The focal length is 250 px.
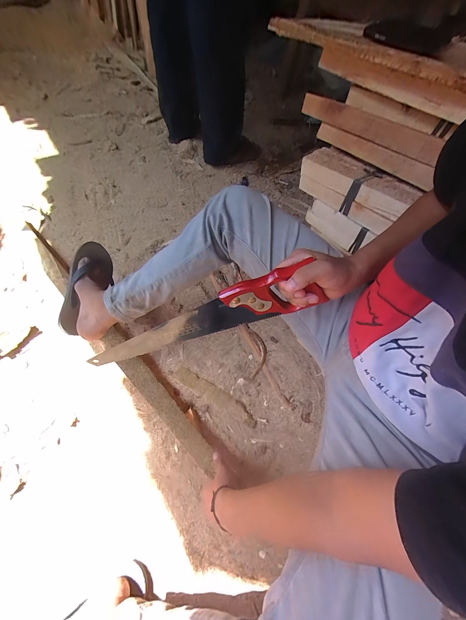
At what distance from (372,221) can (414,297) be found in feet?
1.20

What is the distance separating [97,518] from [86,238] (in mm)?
819

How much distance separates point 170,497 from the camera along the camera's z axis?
55.0cm

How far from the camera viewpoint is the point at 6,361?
70.9 centimetres

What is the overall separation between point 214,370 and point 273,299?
35.5cm

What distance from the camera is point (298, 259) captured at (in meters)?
0.34

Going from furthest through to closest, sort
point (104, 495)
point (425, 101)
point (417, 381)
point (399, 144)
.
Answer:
point (104, 495) > point (399, 144) > point (425, 101) > point (417, 381)

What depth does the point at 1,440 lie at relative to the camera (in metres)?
0.62

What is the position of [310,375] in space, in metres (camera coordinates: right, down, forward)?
(0.199, 0.167, 0.638)

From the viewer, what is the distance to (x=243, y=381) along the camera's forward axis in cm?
64.0

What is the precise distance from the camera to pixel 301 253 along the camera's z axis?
337mm

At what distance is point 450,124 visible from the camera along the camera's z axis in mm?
472

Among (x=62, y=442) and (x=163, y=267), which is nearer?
(x=163, y=267)

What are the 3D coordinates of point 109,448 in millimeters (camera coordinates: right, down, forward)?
(-306, 343, 615)

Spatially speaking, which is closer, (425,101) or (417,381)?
(417,381)

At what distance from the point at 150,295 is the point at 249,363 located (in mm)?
308

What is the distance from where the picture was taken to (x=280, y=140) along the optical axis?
1.15 metres

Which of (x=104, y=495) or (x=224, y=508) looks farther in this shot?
(x=104, y=495)

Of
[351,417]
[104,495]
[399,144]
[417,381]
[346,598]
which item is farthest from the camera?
[104,495]

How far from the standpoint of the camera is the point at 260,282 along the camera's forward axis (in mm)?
340

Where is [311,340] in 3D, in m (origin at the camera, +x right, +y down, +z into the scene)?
(0.147, 0.057, 0.469)

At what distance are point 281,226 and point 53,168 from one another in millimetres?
1154

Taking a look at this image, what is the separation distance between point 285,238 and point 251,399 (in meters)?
0.39
